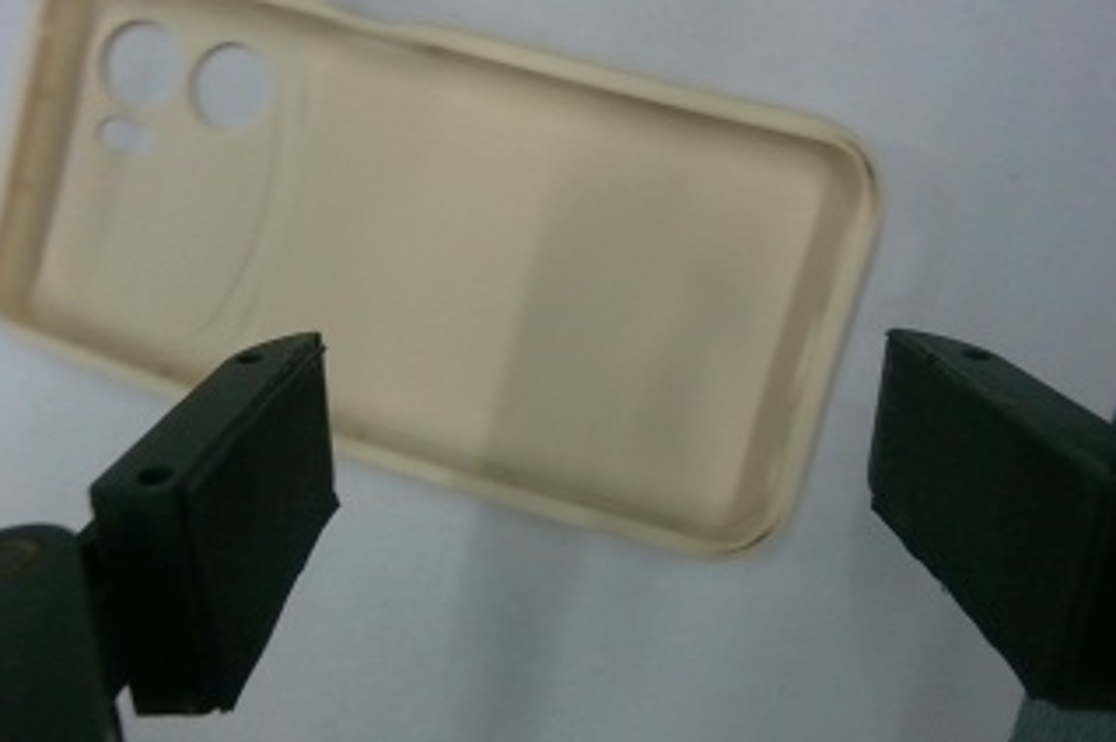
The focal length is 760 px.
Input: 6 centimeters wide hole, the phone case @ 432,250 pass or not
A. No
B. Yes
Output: A
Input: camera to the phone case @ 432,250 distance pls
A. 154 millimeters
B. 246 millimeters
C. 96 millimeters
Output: A
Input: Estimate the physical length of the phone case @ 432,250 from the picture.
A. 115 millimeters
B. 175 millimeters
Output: B
